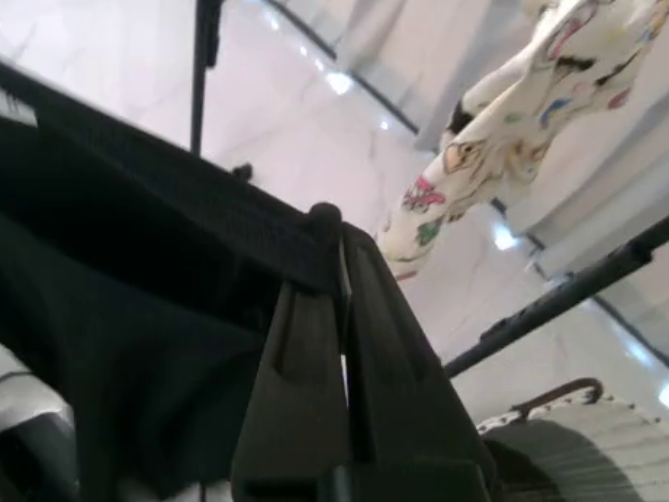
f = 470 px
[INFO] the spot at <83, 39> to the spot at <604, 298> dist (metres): 1.8
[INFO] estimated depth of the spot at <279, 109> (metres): 1.5
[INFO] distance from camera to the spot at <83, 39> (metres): 1.4
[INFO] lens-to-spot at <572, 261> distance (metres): 1.4
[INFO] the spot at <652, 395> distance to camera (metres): 1.3
